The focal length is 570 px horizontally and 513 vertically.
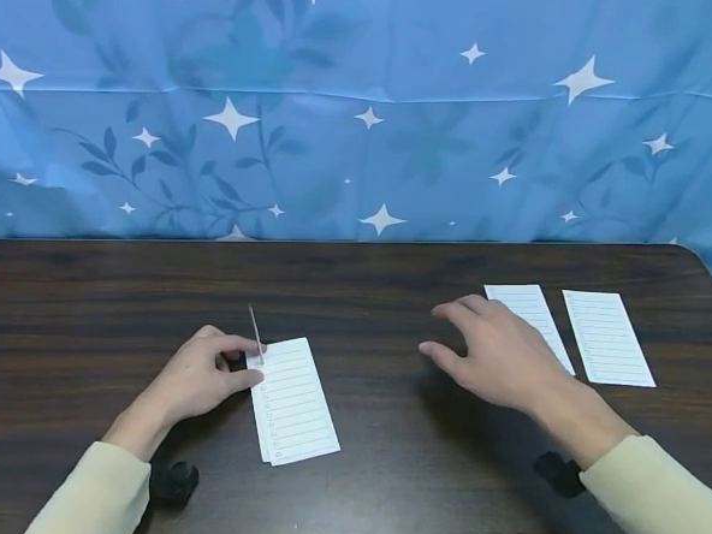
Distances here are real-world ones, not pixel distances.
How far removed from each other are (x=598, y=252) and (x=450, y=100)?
0.347 metres

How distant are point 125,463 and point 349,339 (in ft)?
0.922

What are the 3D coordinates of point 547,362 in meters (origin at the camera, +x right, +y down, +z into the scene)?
(0.162, 0.089, 0.511)

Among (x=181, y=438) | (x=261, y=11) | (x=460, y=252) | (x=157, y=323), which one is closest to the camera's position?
(x=261, y=11)

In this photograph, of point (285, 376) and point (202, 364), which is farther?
point (285, 376)

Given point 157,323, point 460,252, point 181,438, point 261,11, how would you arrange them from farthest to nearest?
point 460,252, point 157,323, point 181,438, point 261,11

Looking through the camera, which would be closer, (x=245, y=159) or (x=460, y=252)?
(x=245, y=159)

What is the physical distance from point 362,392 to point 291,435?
89 millimetres

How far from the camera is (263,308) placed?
0.689 m

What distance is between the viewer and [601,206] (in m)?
0.763

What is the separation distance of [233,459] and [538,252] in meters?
0.492

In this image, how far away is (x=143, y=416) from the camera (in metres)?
0.494

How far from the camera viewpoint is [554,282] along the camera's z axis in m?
0.749

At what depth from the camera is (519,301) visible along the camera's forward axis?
2.365 ft

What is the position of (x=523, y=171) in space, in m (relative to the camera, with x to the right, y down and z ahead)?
(0.202, -0.130, 0.698)

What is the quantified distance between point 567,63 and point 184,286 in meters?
0.524

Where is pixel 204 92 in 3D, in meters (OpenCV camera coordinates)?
(-0.168, -0.216, 0.601)

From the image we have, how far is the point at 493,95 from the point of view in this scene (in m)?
0.598

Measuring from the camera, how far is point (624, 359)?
677 mm

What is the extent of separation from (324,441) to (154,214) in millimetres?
410

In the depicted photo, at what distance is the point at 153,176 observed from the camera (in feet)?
2.313

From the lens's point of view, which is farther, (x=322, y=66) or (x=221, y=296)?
(x=221, y=296)

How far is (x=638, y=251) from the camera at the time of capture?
2.622 ft
